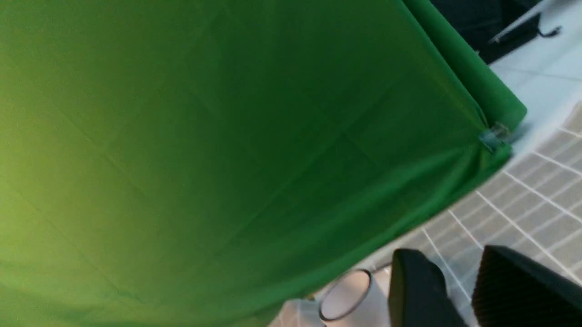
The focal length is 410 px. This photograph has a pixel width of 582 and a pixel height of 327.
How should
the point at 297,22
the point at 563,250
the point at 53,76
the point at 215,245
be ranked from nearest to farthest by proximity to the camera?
1. the point at 563,250
2. the point at 297,22
3. the point at 53,76
4. the point at 215,245

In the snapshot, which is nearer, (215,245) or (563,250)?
(563,250)

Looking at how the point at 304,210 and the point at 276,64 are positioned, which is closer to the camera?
the point at 276,64

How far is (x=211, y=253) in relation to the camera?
687 mm

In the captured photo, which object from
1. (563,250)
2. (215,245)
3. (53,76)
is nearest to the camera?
(563,250)

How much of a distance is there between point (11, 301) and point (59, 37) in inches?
21.14

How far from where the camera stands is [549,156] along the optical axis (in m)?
0.602

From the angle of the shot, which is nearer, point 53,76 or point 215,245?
point 53,76

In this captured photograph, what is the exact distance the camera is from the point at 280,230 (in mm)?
659

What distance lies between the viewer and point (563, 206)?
0.514m

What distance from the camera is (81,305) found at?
763mm

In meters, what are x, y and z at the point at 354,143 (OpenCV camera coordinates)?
(0.080, -0.039, 0.592)

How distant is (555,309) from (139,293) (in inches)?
29.84

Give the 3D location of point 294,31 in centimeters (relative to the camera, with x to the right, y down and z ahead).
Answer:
(-0.6, -18.1, 53.3)

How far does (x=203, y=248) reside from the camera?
0.685 meters

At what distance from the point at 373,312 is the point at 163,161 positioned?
14.80 inches

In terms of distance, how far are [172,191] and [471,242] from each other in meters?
0.451

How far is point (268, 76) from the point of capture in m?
0.563

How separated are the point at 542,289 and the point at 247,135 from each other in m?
0.532

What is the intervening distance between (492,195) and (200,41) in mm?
478

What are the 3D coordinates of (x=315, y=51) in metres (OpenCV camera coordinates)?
(0.022, -0.158, 0.542)

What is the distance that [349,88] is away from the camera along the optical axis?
0.562 metres

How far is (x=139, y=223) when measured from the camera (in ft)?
2.220
